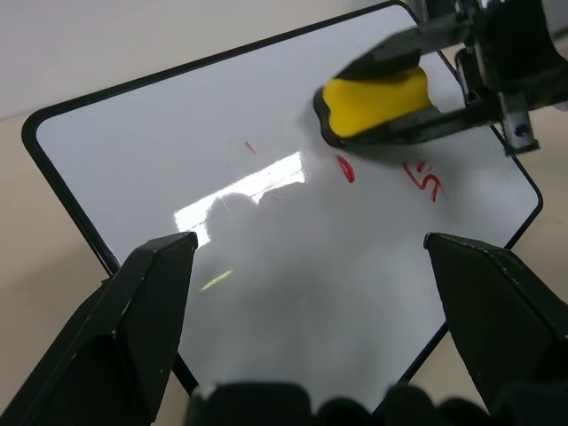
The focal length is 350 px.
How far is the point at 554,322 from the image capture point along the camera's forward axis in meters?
0.06

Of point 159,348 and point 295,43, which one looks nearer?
point 159,348

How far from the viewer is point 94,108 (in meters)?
0.14

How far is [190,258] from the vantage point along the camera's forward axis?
0.10 m

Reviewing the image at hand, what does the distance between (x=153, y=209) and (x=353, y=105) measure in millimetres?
108

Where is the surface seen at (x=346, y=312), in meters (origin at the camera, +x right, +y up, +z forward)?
(0.029, -0.047, 0.165)

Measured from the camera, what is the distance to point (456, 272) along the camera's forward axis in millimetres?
90

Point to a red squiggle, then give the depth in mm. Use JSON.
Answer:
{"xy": [426, 180], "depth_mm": 214}

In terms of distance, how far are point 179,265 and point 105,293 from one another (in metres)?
0.03

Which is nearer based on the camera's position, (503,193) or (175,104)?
(175,104)

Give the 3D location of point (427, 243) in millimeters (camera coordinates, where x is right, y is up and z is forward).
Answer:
(45, -9, 109)

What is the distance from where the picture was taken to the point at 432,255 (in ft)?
0.35

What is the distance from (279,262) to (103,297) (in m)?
0.10

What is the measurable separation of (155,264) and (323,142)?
0.451 ft

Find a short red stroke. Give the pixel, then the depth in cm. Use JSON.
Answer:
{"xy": [345, 169], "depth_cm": 19.3}

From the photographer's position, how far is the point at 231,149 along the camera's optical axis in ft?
0.54

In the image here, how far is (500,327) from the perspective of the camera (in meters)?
0.07

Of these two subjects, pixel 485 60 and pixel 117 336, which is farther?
pixel 485 60

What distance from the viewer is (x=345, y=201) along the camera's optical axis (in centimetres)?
18.7

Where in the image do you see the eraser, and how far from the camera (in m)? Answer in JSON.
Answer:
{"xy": [377, 99], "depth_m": 0.177}

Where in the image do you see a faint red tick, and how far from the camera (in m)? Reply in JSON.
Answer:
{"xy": [250, 147], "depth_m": 0.171}
